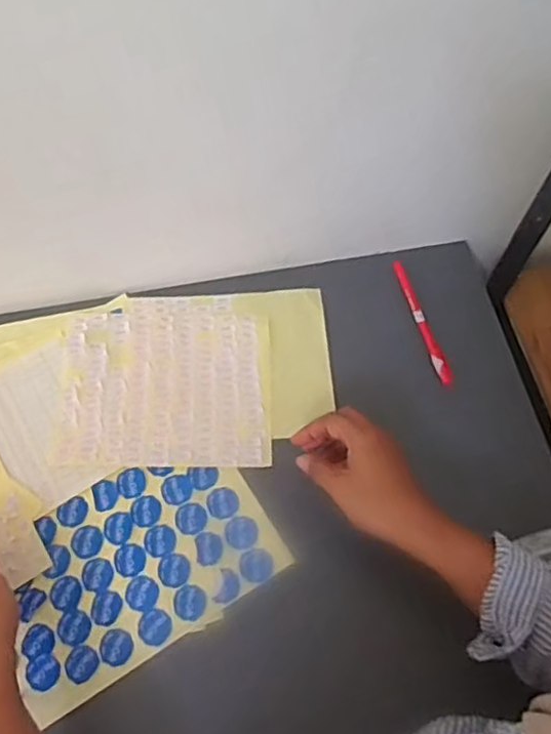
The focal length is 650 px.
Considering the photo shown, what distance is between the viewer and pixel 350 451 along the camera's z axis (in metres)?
0.520

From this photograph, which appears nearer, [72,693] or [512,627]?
[512,627]

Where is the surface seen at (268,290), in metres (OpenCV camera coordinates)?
(-0.011, -0.083, 0.708)

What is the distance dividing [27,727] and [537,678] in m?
0.350

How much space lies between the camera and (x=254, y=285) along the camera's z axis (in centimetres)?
71.2

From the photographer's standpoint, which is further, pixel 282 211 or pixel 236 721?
pixel 282 211

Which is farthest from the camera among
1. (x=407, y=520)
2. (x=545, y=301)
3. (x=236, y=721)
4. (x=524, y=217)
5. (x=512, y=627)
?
(x=545, y=301)

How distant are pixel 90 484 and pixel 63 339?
0.511 ft

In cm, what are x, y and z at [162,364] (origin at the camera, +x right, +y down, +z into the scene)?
(-11.6, -0.2, 64.9)

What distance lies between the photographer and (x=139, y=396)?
2.077ft

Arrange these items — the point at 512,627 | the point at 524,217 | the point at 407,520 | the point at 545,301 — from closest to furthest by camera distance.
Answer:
the point at 512,627 → the point at 407,520 → the point at 524,217 → the point at 545,301

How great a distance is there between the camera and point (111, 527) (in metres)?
0.581

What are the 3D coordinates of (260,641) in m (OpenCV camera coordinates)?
(-0.016, 0.245, 0.584)

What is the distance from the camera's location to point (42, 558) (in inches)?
22.20

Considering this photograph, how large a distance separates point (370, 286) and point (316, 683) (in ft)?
1.264

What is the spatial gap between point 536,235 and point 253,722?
0.513 metres

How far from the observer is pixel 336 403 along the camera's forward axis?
2.084 ft

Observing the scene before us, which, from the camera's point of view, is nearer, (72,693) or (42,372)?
(72,693)

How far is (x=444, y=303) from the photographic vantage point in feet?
2.206

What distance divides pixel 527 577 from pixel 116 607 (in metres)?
0.330

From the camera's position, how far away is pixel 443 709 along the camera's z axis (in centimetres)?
56.0

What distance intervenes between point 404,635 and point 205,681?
0.178 m

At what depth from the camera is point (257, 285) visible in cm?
71.2
